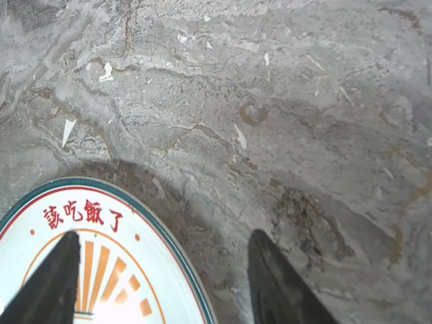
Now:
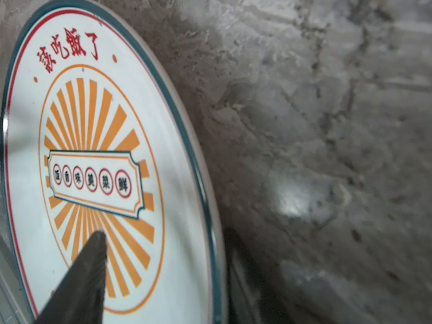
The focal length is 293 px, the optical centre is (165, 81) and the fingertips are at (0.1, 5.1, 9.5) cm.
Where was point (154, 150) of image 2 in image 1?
[168, 321]
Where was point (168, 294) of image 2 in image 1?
out of view
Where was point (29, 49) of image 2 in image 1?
[37, 205]
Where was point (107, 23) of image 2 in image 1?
[138, 212]
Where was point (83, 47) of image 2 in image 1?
[101, 218]
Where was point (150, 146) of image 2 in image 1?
[163, 316]
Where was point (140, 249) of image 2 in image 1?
out of view
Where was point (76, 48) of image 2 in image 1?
[93, 216]
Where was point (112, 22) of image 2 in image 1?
[144, 213]
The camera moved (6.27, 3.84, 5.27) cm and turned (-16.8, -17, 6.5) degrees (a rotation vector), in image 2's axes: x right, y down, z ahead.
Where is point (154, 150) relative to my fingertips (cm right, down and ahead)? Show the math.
Same point in image 1: (168, 321)
Lens distortion: small
Without the rotation = (168, 321) rotated by (16.8, 17, -6.5) degrees = (270, 205)
Shift in x = 270 − 154 = 116 px
Pixels from centre = 270 − 165 = 105 px
Depth = (focal length × move right − pixels from centre × move ahead) / shift = (293 × 6.27 − 105 × 5.27) / 116 = (1837.11 − 553.35) / 116 = 1283.76 / 116 = 11.1 cm
Right of the camera ≈ -0.4 cm
Down from the camera ≈ 2.4 cm
Offset = (right, down, depth) − fingertips = (-0.4, 2.4, 11.1) − (0.1, 5.1, 9.5) = (-0.5, -2.7, 1.6) cm
Would the fingertips close on that exact spot? no
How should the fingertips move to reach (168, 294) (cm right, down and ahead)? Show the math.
Same point in image 1: out of view, so can't triangulate
Depth ≈ 10.5 cm
Right of the camera ≈ 0.1 cm
Down from the camera ≈ 7.1 cm
Offset = (right, down, depth) − fingertips = (0.1, 7.1, 10.5) − (0.1, 5.1, 9.5) = (0.0, 2.0, 1.0) cm
Would the fingertips close on that exact spot? no
